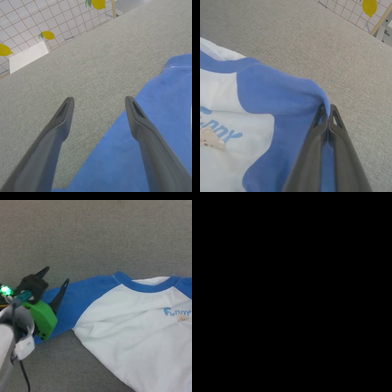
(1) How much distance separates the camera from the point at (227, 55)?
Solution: Approx. 16.9 cm
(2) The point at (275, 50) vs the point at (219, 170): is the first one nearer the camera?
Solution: No
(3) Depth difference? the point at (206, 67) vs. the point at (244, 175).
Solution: Approx. 2.9 cm
